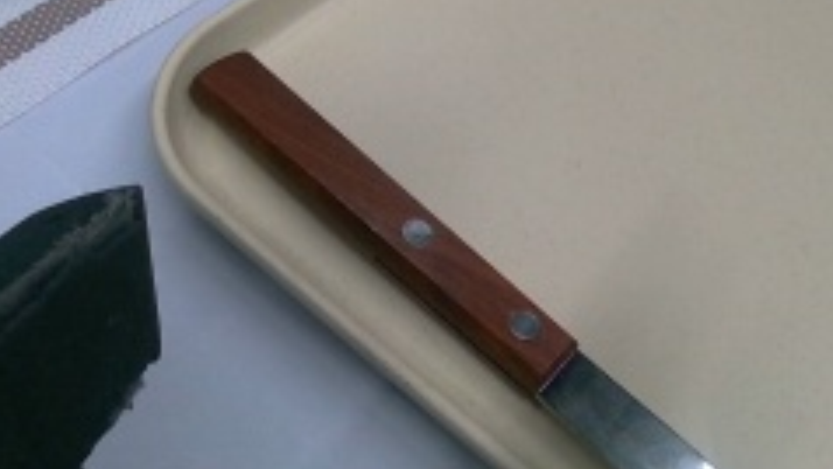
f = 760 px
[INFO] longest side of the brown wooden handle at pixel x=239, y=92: 98 millimetres
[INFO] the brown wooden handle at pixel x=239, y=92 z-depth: 165 millimetres
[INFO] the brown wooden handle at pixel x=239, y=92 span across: 13 millimetres
